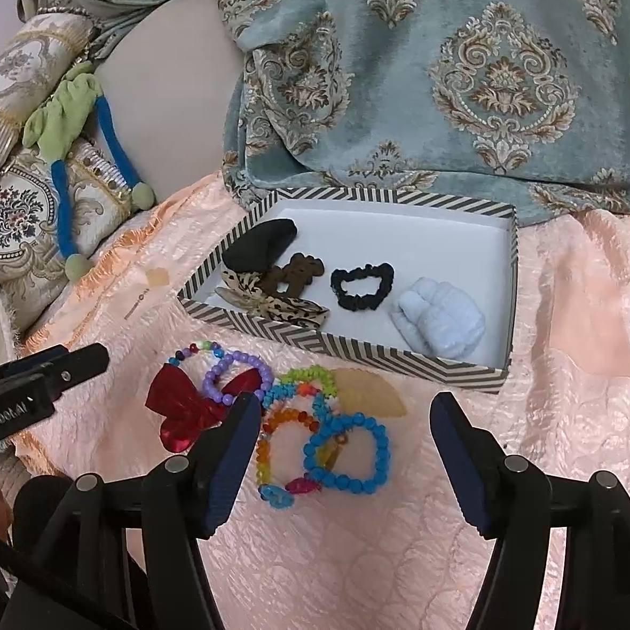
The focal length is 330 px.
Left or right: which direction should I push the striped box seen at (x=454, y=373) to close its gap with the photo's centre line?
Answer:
left
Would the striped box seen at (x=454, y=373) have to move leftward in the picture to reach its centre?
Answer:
yes
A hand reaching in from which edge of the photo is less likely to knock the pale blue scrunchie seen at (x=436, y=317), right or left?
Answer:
left
